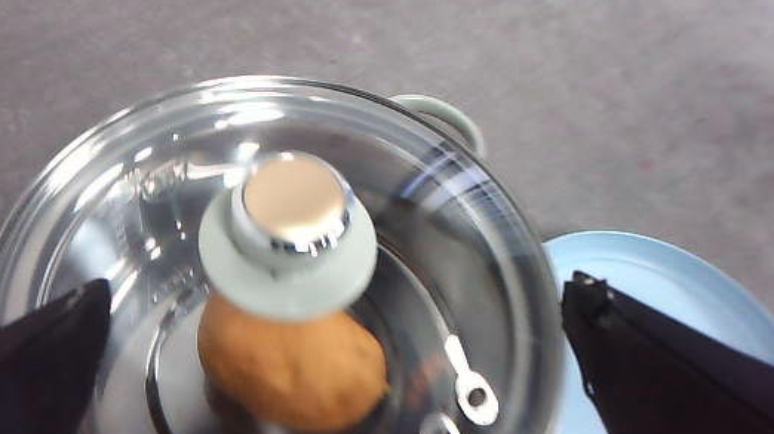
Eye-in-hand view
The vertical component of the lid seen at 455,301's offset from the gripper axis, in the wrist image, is 11.7 centimeters down.
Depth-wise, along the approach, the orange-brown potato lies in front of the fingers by 13.6 centimeters.
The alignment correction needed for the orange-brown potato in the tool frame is 1.3 centimeters to the left and 12.6 centimeters down.
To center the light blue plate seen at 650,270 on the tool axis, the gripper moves 21.7 centimeters to the right and 16.7 centimeters down.
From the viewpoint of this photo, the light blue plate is 47.5 centimeters away.
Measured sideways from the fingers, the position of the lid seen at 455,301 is 5.9 centimeters to the right.
